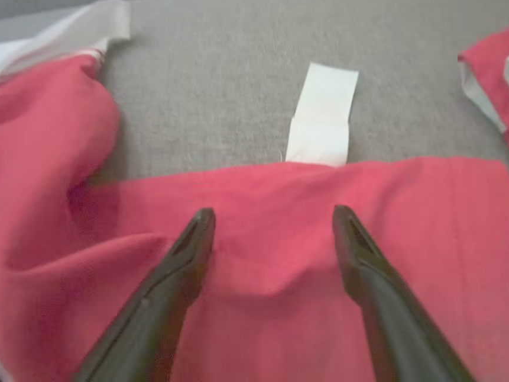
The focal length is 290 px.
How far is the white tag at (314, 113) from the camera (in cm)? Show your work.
Physical span ≈ 2.6 cm
Edge pixels: (295, 111), (348, 118)
Apparent span = √((348 - 295)² + (118 - 111)²) = 53 px
Distance from the camera = focal length · physical span / apparent span = 290 · 2.6 / 53 = 14.2 cm
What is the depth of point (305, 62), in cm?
16.8
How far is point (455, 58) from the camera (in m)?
0.17
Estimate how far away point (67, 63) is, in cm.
15.1
